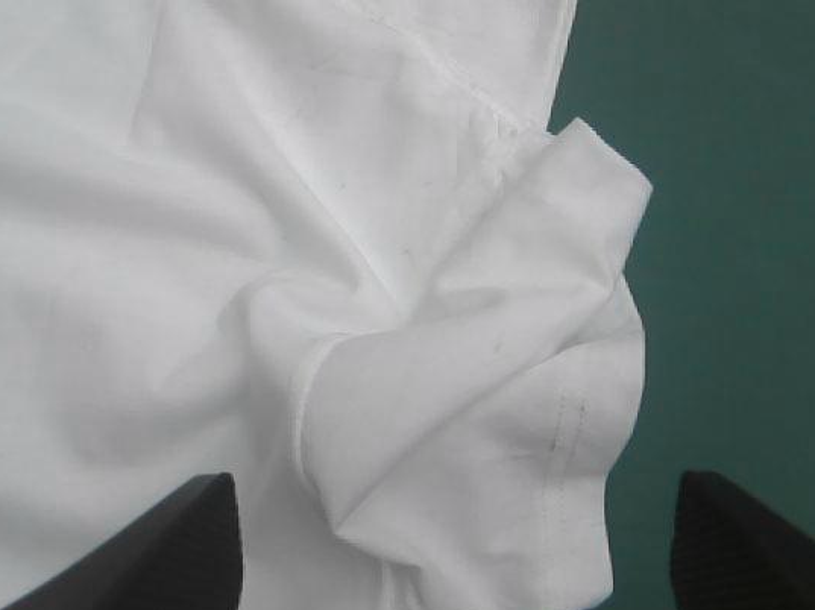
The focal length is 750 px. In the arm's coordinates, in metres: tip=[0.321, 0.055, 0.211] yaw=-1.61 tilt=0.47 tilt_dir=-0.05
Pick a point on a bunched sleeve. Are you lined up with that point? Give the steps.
Bunched sleeve: at (490, 440)
Spot straight below the gripper: (444, 472)
Gap right in the picture ≈ 0.014 m
Gap up in the picture ≈ 0.010 m
Picture right, in the arm's axes = (cos(yaw), sin(yaw)) = (cos(-1.61), sin(-1.61)) = (-0.039, -0.999)
Picture up, in the arm's axes = (-sin(yaw), cos(yaw)) = (0.999, -0.039)
Move = gap right * picture right + gap up * picture up = 0.014 * (-0.039, -0.999) + 0.010 * (0.999, -0.039) = (0.009, -0.014) m
Target = tip + move = (0.321, 0.055) + (0.009, -0.014) = (0.330, 0.041) m
Length of the move = sqrt(0.009^2 + (-0.014)^2) = 0.017 m
Lined up (within 0.02 m)? 0.017 < 0.02, so yes
